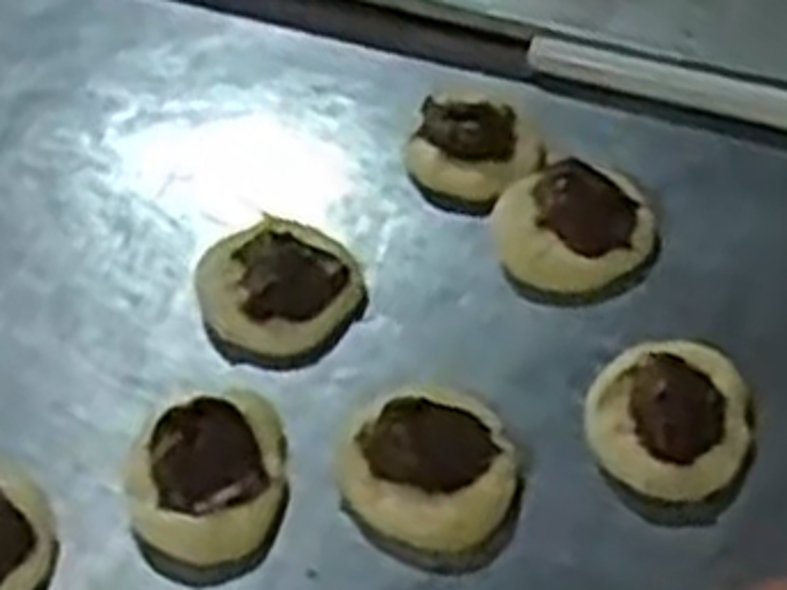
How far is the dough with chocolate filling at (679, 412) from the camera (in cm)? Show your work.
Endpoints: (583, 422), (752, 422)
Real size ≈ 7.3 cm
Size in the image = 752 - 583 = 169 px
Focal length ≈ 1570 px
Depth = focal length × real size / size in the image = 1570 × 7.3 / 169 = 67.8 cm
